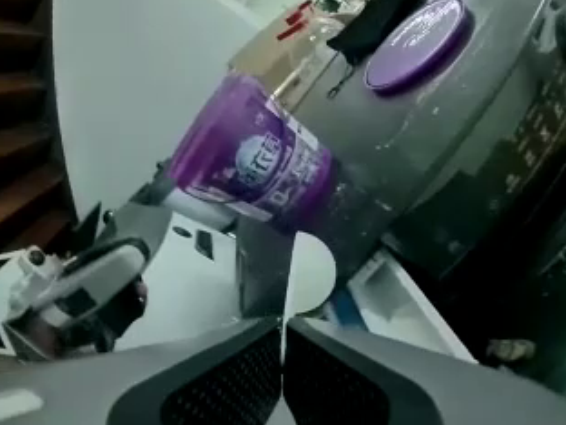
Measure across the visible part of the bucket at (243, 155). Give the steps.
Actual size ≈ 12.7 cm
Opposite edges: (225, 204), (289, 116)
Size in the image = √((289 - 225)² + (204 - 116)²) = 109 px
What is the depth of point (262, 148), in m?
0.29
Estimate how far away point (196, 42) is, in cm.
137.2
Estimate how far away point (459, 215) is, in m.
0.21
